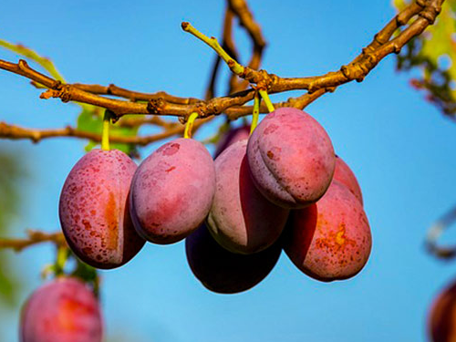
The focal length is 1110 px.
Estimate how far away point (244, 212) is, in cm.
38.9
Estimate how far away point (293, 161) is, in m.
0.374
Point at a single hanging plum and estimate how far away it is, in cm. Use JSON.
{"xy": [99, 209], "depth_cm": 40.4}
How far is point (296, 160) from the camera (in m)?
0.375
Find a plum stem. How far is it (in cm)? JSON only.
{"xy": [254, 113], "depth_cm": 40.3}
